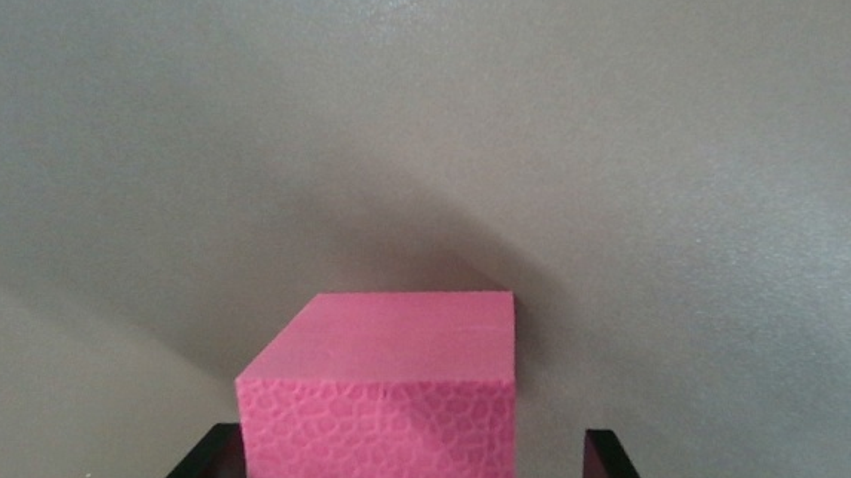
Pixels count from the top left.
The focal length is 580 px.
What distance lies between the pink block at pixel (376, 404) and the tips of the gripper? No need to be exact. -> 6 centimeters.
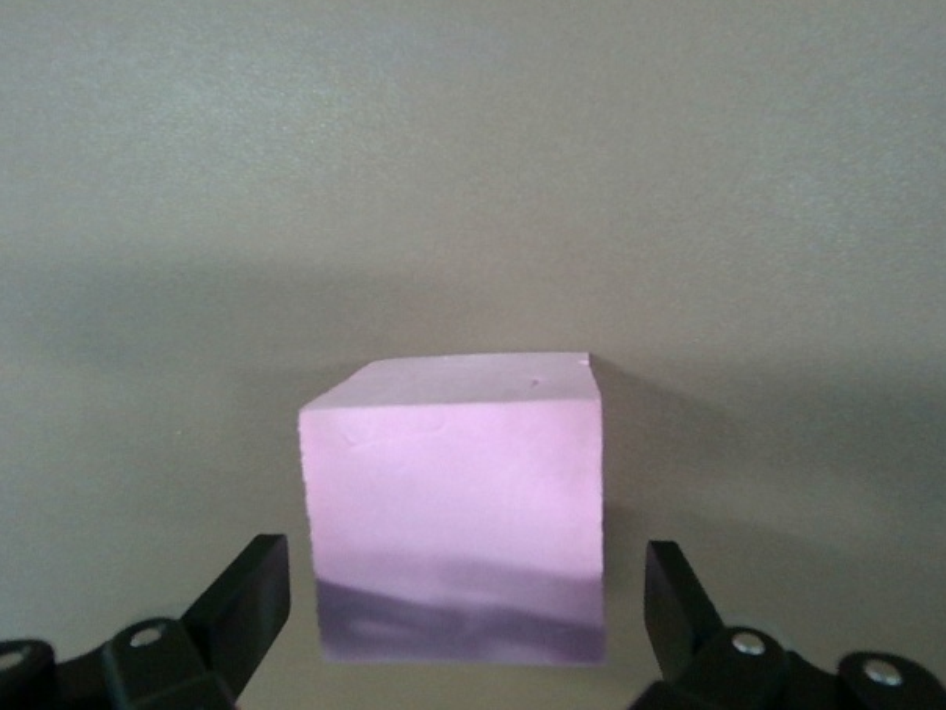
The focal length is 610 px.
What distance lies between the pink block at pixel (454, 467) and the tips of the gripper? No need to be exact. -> 6 centimeters.
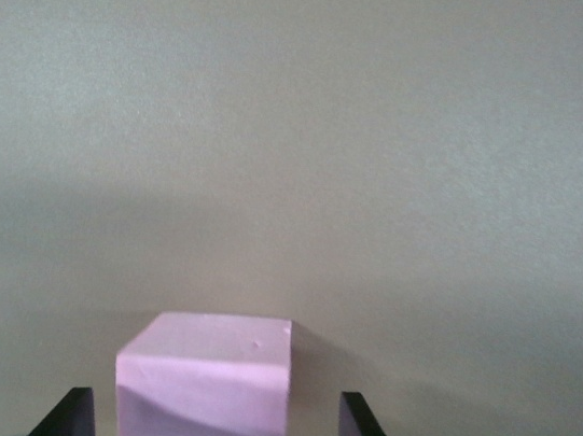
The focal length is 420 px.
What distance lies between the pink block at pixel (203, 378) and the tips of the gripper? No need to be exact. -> 3 centimeters.
